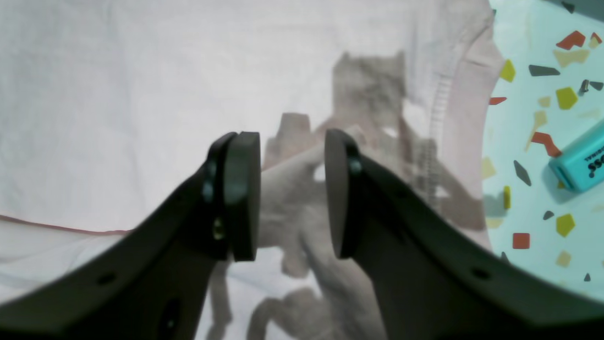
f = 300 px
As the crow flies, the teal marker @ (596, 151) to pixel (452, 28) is 4.4 inches.
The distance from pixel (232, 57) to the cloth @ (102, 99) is 3.7 inches.
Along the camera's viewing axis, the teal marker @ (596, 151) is 7.3 inches out.
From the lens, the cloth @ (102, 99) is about 7.8 inches away.
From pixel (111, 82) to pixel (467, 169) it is 9.6 inches.
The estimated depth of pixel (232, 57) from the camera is 7.8 inches.
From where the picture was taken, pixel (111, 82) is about 7.8 inches away.
